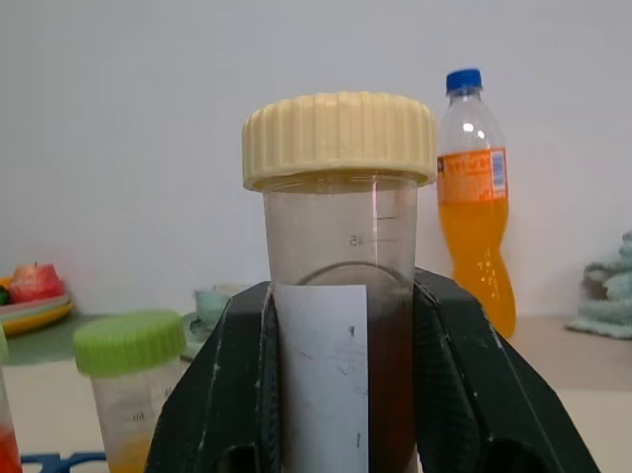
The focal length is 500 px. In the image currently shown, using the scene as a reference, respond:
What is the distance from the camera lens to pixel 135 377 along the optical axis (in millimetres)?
145

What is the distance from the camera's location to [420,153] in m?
0.08

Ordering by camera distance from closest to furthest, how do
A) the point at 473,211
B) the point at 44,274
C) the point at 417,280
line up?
the point at 417,280, the point at 473,211, the point at 44,274

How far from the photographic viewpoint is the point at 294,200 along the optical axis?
78 mm

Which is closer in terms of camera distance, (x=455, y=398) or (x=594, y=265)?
(x=455, y=398)

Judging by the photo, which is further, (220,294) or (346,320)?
(220,294)

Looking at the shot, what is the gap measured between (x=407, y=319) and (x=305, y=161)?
0.03 meters

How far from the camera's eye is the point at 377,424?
0.252 ft

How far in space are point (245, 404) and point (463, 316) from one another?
0.115 feet

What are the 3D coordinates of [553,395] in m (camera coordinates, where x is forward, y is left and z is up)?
(0.063, -0.030, -0.020)

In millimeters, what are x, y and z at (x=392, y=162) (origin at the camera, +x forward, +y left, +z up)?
(74, -11, 11)

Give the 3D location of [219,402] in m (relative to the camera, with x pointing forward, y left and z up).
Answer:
(0.061, 0.012, -0.021)

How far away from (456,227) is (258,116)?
404 mm

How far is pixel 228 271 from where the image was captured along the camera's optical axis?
0.66 meters

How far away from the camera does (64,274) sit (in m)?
0.76

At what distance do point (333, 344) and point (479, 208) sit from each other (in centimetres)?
39.8

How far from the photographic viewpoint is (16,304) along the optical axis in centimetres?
69.5

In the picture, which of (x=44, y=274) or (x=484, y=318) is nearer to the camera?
(x=484, y=318)

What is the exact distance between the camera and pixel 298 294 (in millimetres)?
77

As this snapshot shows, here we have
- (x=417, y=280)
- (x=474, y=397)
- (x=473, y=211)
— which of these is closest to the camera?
(x=474, y=397)

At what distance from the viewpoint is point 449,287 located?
0.09m

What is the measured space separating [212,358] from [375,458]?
3.1cm

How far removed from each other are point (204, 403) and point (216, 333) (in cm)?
1.4
